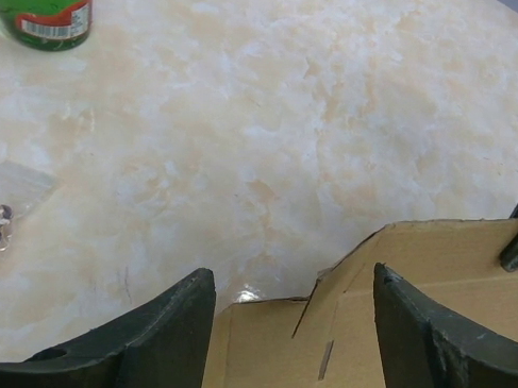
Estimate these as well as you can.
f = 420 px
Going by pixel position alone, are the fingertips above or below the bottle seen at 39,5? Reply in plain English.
In the picture, the fingertips are below the bottle seen at 39,5.

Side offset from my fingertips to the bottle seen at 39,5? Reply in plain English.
The TCP must translate sideways to align with the bottle seen at 39,5, by 6.5 in to the left.

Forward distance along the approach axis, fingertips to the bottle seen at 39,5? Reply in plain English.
Measured along the approach axis, the fingertips are short of the bottle seen at 39,5 by 7.7 in.

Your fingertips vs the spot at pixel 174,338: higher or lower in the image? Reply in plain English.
In the image, the fingertips appear higher than the spot at pixel 174,338.

